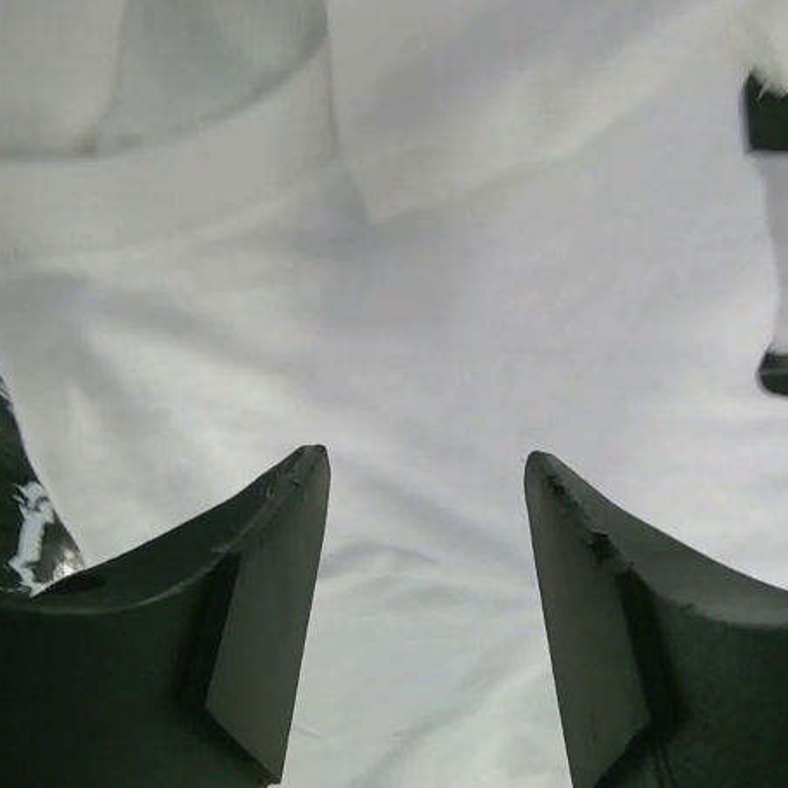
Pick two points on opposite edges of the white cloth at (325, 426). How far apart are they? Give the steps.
Physical span ≈ 22.8 cm
Endpoints: (86, 547), (762, 207)
Span in the image = √((762 − 86)² + (547 − 207)²) = 757 px
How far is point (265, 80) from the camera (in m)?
0.159
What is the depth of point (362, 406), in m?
0.202
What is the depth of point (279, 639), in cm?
10.6
